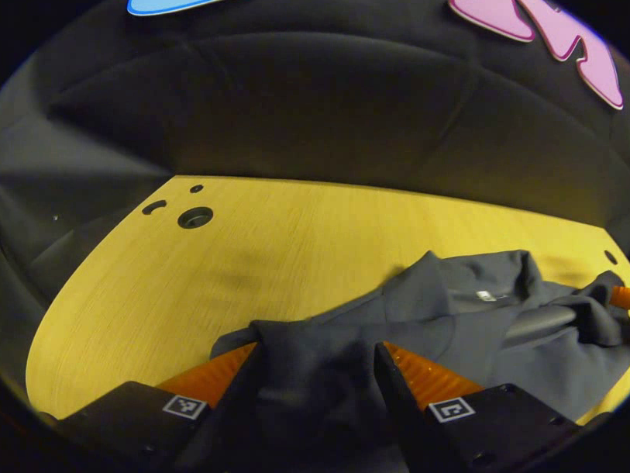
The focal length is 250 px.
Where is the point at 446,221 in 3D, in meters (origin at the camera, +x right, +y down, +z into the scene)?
(0.190, -0.025, 0.322)

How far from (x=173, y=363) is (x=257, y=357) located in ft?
0.330

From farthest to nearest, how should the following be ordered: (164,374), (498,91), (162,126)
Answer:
(162,126)
(498,91)
(164,374)

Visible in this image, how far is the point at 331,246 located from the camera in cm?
28.6

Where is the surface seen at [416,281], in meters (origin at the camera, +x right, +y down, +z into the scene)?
(0.100, 0.050, 0.226)

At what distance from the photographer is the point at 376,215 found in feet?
1.092

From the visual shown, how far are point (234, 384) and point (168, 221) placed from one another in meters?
0.310

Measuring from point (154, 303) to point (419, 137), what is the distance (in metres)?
0.388

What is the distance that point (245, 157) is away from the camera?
36.9cm

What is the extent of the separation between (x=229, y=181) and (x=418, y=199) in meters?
0.319

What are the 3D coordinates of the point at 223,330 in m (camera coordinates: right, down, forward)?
(-0.080, 0.093, 0.191)

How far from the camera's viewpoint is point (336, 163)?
0.358 metres

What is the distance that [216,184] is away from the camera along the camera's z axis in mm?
399

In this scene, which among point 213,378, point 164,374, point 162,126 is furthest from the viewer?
point 162,126

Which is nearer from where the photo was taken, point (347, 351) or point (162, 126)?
point (347, 351)

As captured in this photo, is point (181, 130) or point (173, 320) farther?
point (181, 130)

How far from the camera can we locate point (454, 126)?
0.841 feet

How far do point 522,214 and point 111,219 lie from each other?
32.14 inches

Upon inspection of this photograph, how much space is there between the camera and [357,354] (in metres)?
0.160

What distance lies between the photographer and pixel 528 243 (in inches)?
11.04

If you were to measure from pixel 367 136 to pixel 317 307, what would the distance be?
250 mm

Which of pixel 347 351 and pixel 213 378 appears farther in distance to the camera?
pixel 347 351

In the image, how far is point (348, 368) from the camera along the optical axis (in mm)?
153
